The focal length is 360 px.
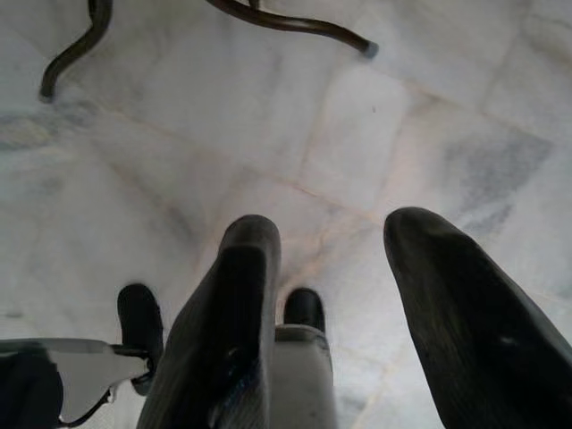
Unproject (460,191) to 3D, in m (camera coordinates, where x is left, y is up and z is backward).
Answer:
(-0.314, 0.035, -0.644)

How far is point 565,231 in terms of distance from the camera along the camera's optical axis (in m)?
0.63

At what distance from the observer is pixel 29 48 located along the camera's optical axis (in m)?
0.73

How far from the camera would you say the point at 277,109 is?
2.213ft

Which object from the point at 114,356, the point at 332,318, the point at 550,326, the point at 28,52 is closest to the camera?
the point at 550,326

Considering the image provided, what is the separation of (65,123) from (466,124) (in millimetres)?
762

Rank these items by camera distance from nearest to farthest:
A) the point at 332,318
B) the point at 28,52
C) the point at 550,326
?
the point at 550,326 → the point at 332,318 → the point at 28,52

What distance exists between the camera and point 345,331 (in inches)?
25.00

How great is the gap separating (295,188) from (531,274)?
1.451ft

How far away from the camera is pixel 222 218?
0.67 m

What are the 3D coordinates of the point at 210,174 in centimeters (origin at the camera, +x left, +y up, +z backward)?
(14.1, 6.8, -67.3)

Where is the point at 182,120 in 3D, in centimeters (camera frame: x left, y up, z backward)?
(19.7, 17.3, -68.4)

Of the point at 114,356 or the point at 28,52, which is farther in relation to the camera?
the point at 28,52

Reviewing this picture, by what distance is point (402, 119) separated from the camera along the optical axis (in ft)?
2.16

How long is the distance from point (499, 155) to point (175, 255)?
2.021 ft

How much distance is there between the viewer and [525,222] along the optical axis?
63.4cm

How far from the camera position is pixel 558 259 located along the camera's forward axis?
626mm

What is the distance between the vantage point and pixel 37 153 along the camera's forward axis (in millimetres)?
699

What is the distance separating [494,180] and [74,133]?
0.79 m

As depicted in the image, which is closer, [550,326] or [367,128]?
[550,326]

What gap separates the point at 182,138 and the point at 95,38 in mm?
208

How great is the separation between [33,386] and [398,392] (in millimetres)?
542

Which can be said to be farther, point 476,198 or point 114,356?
point 476,198
